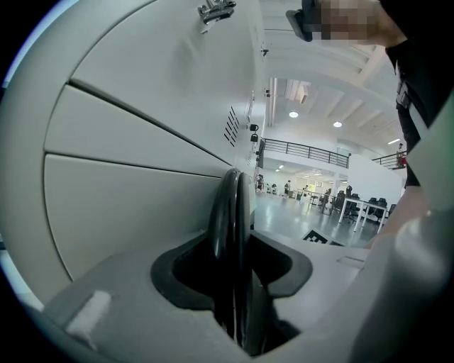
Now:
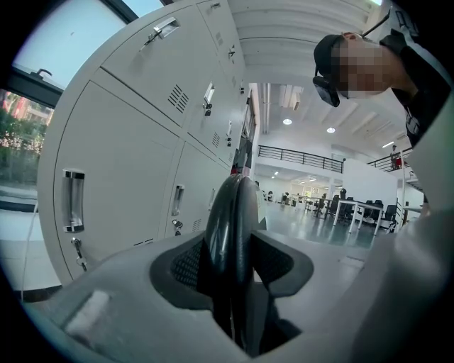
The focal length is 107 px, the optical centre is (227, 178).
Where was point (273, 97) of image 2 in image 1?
[279, 89]
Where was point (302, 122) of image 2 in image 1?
[308, 115]
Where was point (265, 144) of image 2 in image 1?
[270, 137]
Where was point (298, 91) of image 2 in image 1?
[305, 84]
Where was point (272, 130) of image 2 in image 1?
[278, 122]
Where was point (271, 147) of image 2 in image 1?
[276, 140]
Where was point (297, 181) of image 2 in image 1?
[302, 175]
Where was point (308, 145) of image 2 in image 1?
[314, 139]
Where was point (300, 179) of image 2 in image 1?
[305, 172]
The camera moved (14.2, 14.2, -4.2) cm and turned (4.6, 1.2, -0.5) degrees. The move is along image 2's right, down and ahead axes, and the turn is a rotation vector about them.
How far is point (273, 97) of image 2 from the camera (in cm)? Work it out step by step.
In image 1: (279, 89)
Lens distortion: too large to triangulate
Depth ≈ 424.9 cm
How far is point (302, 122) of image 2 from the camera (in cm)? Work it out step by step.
In image 1: (308, 115)
Lens distortion: too large to triangulate
Depth ≈ 555.2 cm
